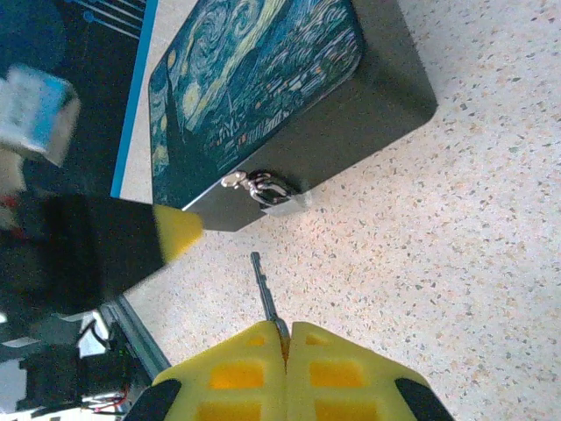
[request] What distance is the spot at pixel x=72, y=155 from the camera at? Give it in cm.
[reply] About 70.0 centimeters
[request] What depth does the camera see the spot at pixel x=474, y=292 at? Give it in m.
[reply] About 0.190 meters
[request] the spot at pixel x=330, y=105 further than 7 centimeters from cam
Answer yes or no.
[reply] Yes
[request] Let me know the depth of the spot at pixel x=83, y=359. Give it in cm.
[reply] About 50.3 centimeters
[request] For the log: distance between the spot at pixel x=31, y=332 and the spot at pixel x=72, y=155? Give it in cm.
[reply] About 66.1 centimeters
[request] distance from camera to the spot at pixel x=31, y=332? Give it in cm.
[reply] About 14.9 centimeters
